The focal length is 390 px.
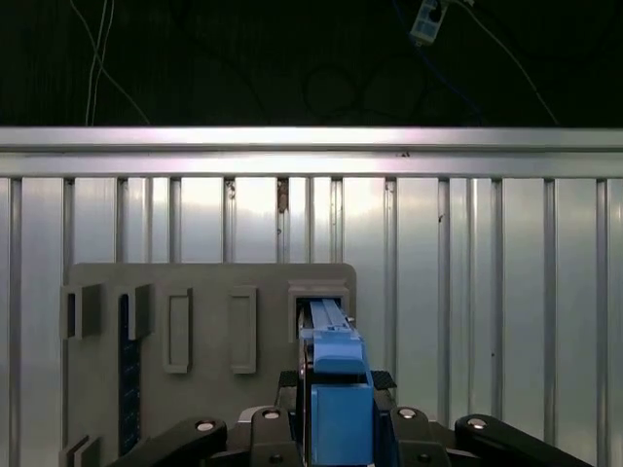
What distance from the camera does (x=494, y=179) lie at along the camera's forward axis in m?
0.290

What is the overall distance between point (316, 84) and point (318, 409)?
1094 mm

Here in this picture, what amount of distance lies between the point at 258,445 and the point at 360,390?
0.138 feet

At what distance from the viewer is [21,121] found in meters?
1.108

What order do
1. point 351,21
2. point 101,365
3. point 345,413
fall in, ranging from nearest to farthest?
point 345,413 < point 101,365 < point 351,21

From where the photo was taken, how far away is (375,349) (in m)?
0.285

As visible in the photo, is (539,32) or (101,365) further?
(539,32)

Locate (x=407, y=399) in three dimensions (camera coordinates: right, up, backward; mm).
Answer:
(73, -120, -286)

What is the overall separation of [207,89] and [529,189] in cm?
101.0

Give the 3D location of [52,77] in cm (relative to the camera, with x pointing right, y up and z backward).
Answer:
(-74.8, 46.7, -111.1)

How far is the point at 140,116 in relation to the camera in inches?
43.43

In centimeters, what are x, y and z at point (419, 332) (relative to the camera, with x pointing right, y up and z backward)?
(8.2, -7.0, -28.7)

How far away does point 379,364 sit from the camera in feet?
0.930

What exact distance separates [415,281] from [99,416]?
250 millimetres

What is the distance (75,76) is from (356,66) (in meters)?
0.817

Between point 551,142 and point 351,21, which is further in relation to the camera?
point 351,21

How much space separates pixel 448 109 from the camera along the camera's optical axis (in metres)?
1.105

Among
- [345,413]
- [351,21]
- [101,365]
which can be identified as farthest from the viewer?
[351,21]

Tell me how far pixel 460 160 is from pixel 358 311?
0.137 meters

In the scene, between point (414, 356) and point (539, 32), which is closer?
point (414, 356)

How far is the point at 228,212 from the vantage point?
0.950 feet

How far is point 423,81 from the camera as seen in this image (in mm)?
1105

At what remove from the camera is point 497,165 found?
0.942 ft
